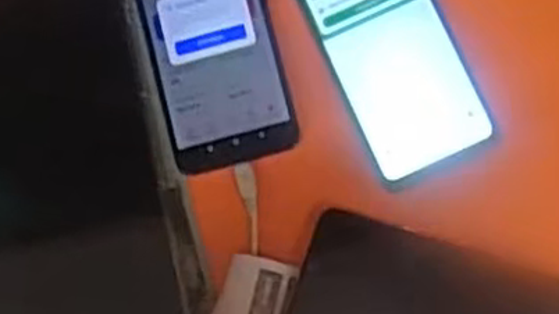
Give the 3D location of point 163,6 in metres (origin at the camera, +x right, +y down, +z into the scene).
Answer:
(-0.069, -0.090, 0.567)

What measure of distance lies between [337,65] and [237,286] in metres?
0.141

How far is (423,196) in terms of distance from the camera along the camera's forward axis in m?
0.538

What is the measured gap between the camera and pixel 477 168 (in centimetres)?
53.3

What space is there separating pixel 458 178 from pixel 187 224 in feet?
0.524

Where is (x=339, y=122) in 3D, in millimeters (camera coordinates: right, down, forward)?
(35, -20, 549)

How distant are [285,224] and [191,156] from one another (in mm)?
68

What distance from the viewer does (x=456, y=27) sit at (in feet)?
1.779

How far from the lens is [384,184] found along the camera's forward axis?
21.29 inches

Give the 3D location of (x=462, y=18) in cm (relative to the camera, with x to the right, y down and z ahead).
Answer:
(10.7, -8.1, 54.2)

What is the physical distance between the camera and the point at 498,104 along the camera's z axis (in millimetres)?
532

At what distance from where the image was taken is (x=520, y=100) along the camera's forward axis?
529mm

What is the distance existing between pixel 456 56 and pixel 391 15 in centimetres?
4.5

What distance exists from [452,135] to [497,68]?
1.83 inches

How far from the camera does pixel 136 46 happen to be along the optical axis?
1.860 feet

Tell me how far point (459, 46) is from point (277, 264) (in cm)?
16.4

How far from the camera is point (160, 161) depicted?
557mm

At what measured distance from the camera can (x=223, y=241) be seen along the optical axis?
0.551 m
